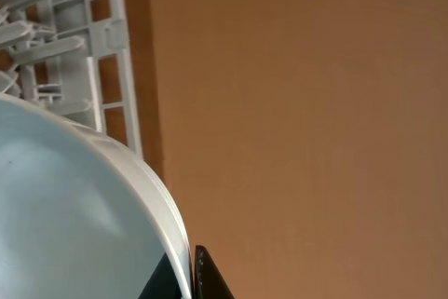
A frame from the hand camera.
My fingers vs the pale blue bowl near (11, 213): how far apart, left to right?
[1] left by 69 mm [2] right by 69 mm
[1] left by 69 mm
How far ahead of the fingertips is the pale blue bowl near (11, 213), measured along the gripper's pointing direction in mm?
26 mm
